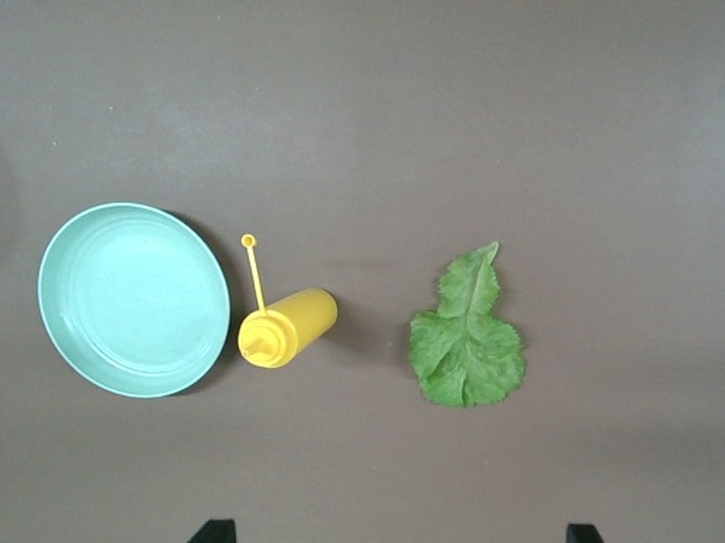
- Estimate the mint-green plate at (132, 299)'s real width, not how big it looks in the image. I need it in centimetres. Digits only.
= 19.8
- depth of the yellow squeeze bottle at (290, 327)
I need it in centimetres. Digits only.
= 44.0
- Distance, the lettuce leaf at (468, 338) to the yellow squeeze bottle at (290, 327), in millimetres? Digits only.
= 191
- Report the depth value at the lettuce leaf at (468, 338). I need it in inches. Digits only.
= 22.2
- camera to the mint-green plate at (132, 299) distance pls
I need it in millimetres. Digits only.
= 581
